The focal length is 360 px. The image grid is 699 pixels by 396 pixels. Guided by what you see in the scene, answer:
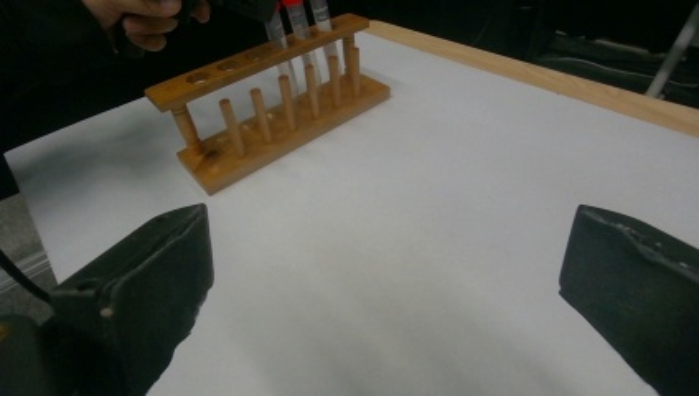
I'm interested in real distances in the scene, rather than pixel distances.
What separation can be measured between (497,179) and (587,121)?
0.471 feet

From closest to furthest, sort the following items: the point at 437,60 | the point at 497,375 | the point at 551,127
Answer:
the point at 497,375 → the point at 551,127 → the point at 437,60

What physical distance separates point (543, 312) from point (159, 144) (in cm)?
40.0

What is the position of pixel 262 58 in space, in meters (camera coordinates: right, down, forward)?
(-0.080, -0.132, 0.336)

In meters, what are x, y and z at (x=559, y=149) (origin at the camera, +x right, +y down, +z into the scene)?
(0.204, -0.048, 0.344)

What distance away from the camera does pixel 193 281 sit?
0.076 metres

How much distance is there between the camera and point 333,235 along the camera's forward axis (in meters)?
0.289

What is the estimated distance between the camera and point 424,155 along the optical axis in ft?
1.154

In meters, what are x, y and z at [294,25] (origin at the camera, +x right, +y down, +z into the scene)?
(-0.054, -0.173, 0.355)

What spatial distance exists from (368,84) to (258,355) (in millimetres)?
321

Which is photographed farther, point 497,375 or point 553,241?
point 553,241

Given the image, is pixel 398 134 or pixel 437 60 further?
pixel 437 60

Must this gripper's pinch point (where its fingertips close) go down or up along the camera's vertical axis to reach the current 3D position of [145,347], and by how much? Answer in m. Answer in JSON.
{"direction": "down", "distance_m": 0.017}

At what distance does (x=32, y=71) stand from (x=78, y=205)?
4.71 inches

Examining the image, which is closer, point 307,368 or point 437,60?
point 307,368

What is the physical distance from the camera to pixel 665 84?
1346 mm

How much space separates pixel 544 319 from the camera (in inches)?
8.95

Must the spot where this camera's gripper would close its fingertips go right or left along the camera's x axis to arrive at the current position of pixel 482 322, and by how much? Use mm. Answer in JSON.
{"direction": "right", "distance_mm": 77}

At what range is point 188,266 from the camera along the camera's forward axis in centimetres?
7.4

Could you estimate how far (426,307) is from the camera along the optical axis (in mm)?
239

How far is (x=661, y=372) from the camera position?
0.067m

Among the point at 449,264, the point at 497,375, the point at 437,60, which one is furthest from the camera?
the point at 437,60

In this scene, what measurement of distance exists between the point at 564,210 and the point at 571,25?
2.067 meters

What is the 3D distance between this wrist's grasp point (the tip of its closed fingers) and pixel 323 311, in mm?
148

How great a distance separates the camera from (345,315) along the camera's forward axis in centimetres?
23.9

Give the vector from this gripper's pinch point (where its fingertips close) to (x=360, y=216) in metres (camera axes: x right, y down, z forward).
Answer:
(0.001, 0.007, 0.188)

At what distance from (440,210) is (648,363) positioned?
231 mm
